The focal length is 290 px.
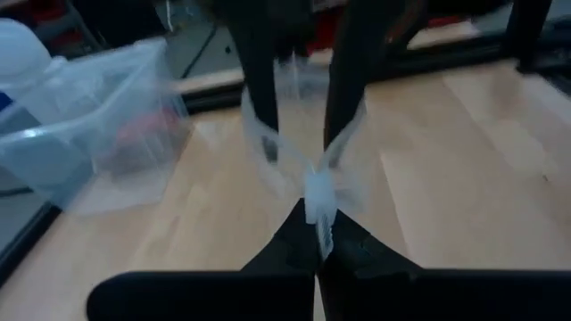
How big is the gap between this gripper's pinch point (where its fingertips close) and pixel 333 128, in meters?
0.036

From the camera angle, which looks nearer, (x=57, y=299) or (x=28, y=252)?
(x=57, y=299)

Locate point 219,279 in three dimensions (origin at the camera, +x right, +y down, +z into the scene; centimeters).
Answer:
(-0.8, 1.4, 3.5)

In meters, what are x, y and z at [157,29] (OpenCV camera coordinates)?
(-1.747, -1.790, 3.848)

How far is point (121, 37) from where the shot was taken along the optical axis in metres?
3.587

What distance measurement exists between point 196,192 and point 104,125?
14.2 cm

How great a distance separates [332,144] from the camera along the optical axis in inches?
4.62

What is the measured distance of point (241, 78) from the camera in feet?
2.033

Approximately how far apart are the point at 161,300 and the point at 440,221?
0.302 metres

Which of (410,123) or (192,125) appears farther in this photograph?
(192,125)

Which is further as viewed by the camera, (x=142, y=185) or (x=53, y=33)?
(x=53, y=33)

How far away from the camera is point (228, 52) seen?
3.110 meters

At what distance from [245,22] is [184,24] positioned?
4783 mm

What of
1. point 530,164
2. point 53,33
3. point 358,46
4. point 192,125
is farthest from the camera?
point 53,33

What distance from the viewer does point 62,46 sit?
3.297 metres

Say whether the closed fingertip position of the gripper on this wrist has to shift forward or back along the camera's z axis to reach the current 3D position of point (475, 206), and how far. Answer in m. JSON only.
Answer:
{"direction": "forward", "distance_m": 0.178}

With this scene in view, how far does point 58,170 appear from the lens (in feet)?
1.133

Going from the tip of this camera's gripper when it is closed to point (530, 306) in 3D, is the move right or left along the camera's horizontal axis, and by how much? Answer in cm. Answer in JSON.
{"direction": "right", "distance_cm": 2.1}

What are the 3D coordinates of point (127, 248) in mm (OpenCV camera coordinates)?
(-198, 105, 353)

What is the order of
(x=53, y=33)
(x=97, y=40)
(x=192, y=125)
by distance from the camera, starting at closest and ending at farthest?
1. (x=192, y=125)
2. (x=53, y=33)
3. (x=97, y=40)

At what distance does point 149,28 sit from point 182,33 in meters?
0.421

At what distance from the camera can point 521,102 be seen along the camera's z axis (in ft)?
1.258

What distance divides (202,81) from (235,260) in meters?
0.474

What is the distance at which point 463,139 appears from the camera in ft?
1.174

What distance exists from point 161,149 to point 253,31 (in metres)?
0.360

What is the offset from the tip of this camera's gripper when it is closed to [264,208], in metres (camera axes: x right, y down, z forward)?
(-0.038, 0.036, 0.241)

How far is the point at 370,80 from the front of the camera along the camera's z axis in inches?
19.81
